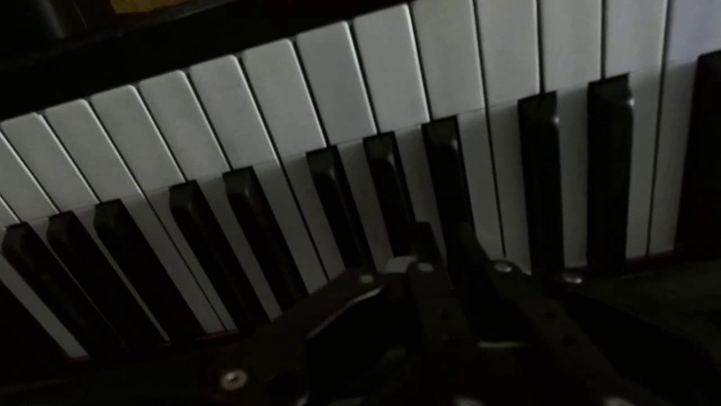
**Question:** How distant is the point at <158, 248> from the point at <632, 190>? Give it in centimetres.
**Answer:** Estimated: 23.4 cm.

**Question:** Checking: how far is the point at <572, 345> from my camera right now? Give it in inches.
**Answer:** The depth is 3.4 in.

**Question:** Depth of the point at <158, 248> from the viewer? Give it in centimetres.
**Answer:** About 21.6 cm from the camera.

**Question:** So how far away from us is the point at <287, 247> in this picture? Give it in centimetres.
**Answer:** Close to 21.3 cm.

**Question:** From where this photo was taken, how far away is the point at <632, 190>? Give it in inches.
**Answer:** I'd estimate 7.5 in.

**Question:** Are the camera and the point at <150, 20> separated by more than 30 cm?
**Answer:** No.

